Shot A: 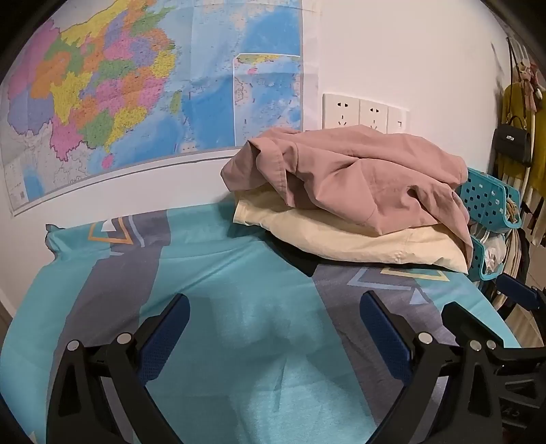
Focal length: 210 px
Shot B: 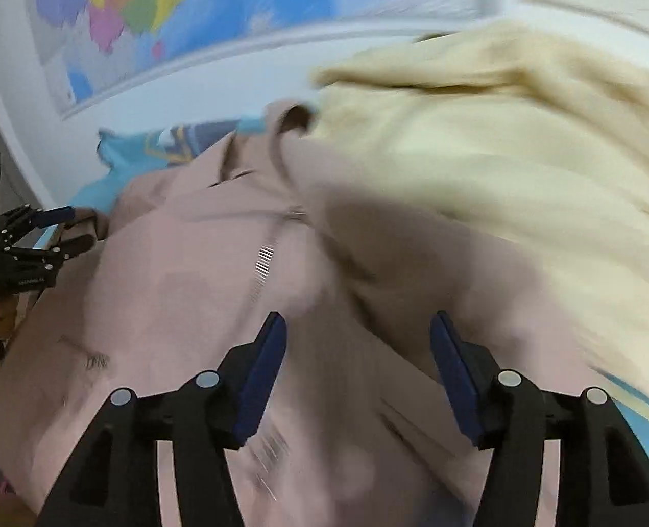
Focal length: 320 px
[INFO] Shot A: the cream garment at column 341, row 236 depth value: 29.3 centimeters.
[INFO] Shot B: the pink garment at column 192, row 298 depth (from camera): 23.3 centimeters.
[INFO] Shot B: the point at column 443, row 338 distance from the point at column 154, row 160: 60.9 centimeters.
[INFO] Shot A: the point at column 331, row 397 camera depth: 16.4 centimeters.
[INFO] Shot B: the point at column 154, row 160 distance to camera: 52.8 centimeters.
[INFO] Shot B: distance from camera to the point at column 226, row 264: 24.4 centimeters.
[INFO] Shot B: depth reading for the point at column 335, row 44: 29.2 centimeters.
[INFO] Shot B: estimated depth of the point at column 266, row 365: 9.3 centimeters.
